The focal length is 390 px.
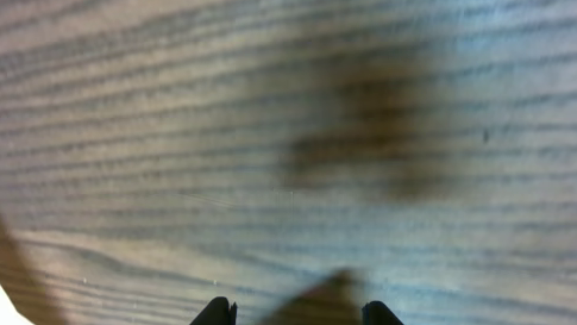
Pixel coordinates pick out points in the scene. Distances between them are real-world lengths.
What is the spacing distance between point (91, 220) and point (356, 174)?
0.104 metres

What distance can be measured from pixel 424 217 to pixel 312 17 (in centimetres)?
6.9

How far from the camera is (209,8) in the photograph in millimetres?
122

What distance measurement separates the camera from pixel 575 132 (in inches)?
4.03

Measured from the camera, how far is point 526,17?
0.100 metres

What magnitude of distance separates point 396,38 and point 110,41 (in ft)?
0.307

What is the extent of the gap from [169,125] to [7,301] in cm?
9.8

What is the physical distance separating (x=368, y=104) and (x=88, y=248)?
12.2cm

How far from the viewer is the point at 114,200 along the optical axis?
0.147 m

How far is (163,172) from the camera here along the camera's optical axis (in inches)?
5.46

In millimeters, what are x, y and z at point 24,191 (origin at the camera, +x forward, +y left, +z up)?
(157, 104, -11)

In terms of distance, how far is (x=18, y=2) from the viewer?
139 mm

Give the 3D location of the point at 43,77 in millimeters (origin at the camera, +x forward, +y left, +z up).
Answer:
(143, 87, 30)

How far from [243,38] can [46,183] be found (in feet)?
0.321

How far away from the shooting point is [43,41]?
14.0 centimetres

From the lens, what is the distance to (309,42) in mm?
116

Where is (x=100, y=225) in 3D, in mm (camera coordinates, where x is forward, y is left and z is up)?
(151, 72, -24)

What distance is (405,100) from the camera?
11.2 cm
